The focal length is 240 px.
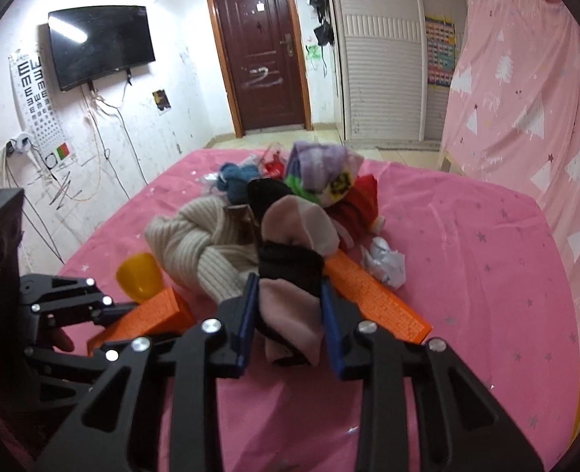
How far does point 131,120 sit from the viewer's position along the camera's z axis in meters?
1.226

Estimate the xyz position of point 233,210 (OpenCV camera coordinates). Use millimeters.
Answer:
(-39, -17, 156)

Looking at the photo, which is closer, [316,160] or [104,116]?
[316,160]

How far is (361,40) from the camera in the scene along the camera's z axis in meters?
1.311

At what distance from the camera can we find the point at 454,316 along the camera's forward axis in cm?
12.5

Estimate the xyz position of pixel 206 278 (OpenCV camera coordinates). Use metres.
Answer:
(-0.051, 0.026, 0.136)

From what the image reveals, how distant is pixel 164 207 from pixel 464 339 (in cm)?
33.1

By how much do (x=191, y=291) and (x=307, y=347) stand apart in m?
0.111

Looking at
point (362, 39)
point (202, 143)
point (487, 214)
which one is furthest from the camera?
point (202, 143)

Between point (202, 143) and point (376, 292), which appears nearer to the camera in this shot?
point (376, 292)

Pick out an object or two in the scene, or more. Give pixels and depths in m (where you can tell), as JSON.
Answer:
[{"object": "pink curtain", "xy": [513, 100]}, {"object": "box", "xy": [150, 319], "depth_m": 0.121}]

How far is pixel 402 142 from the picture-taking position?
188.8 cm

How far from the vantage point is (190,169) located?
0.339 metres

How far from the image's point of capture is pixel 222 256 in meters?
0.144

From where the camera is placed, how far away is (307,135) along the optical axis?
237.4cm

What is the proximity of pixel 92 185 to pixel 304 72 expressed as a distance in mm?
2191

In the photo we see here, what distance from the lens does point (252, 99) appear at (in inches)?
92.23

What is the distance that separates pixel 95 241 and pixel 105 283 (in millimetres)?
99
